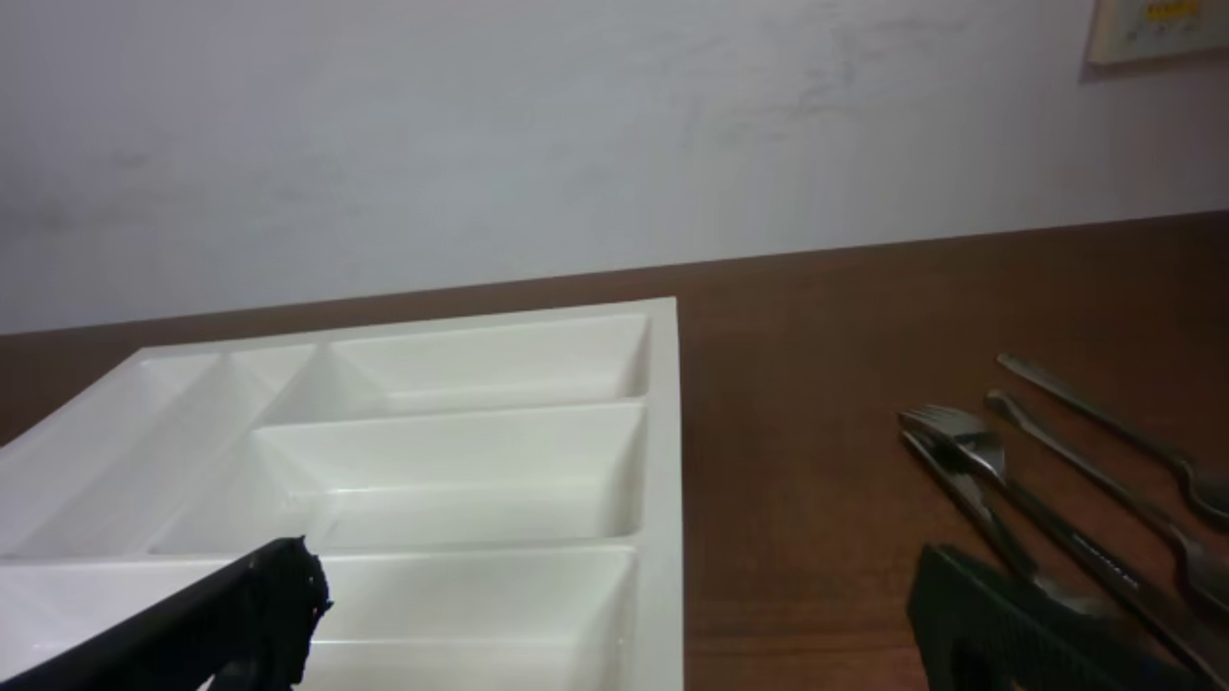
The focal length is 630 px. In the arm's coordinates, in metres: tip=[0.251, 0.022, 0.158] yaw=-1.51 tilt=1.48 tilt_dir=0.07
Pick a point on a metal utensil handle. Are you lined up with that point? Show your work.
Metal utensil handle: pixel (1197, 645)
Spot straight below the gripper: below the image
Error right in the image ≈ 0.199 m
Error up in the image ≈ 0.083 m
Image right, in the arm's axes = (cos(yaw), sin(yaw)) = (cos(-1.51), sin(-1.51)) = (0.061, -0.998)
Image up, in the arm's axes = (-sin(yaw), cos(yaw)) = (0.998, 0.061)
Move = error right × image right + error up × image up = 0.199 × (0.061, -0.998) + 0.083 × (0.998, 0.061) = (0.095, -0.194) m
Goal = tip + move = (0.251, 0.022) + (0.095, -0.194) = (0.346, -0.172) m
Distance to move = √(0.095² + (-0.194)²) = 0.216 m
Lined up (within 0.02 m)? 0.216 ≥ 0.02, so no
